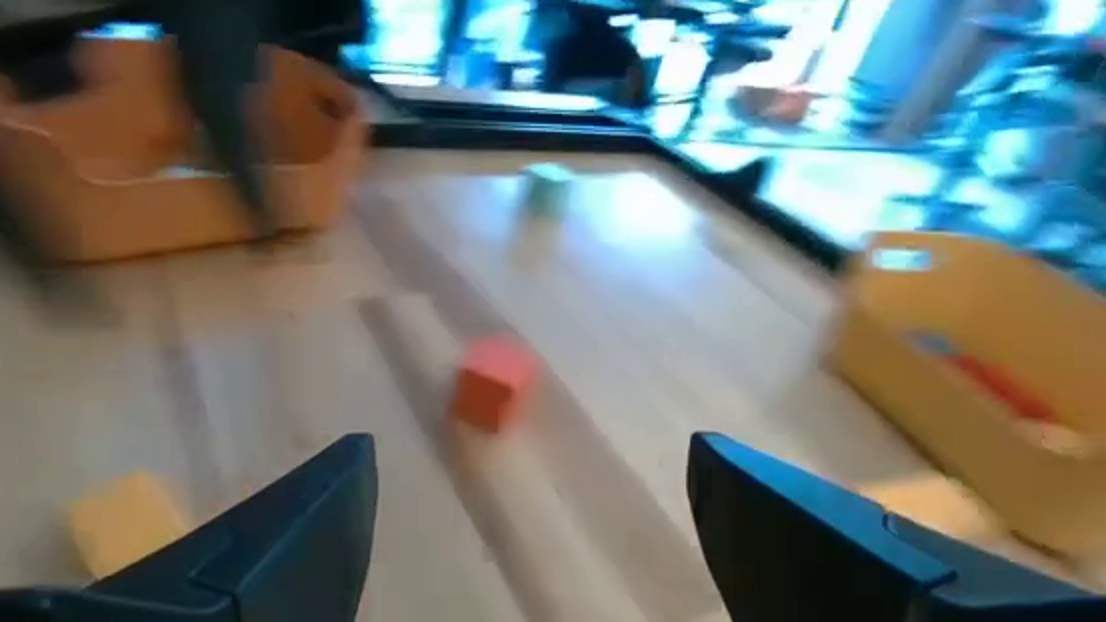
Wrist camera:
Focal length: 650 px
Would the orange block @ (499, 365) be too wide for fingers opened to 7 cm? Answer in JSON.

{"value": false}

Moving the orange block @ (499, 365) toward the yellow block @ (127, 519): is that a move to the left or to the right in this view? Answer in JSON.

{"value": "left"}

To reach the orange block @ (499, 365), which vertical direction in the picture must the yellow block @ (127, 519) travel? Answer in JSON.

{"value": "up"}

